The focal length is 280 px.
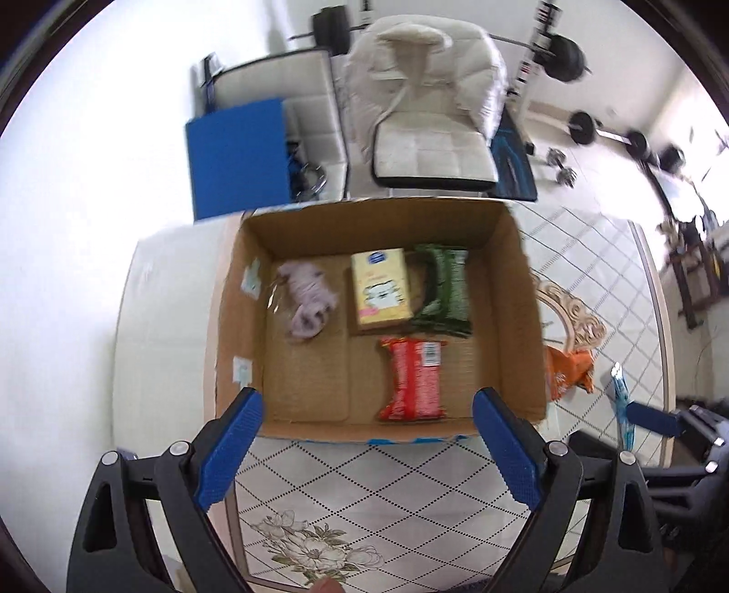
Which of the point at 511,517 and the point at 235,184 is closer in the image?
the point at 511,517

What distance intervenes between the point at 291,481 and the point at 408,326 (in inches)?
10.90

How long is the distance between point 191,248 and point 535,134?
219.1cm

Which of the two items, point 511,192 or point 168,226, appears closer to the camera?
point 168,226

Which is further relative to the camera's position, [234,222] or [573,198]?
[573,198]

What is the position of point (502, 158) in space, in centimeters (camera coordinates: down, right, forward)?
(-80.3, 71.5, 119.4)

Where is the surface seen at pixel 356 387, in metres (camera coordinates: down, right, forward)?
(0.104, -0.017, 0.354)

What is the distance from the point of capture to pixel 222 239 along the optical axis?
44.8 cm

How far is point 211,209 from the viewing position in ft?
2.294

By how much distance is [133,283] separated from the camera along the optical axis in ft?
1.444

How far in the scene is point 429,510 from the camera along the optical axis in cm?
30.4

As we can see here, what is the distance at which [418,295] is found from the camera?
1.257 ft

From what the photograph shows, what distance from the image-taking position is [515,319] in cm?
29.6

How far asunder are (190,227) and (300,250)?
280 mm

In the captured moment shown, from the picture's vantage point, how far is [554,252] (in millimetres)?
402

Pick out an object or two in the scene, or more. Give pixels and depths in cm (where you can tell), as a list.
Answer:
- red packet [415, 381]: 32.1 cm
- blue sachet [622, 408]
- open cardboard box [524, 292]: 27.6 cm
- white chair [428, 146]: 86.8 cm
- blue board [237, 155]: 64.5 cm
- green packet [444, 290]: 33.7 cm

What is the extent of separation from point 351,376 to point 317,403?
0.058 m

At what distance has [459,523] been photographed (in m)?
0.294
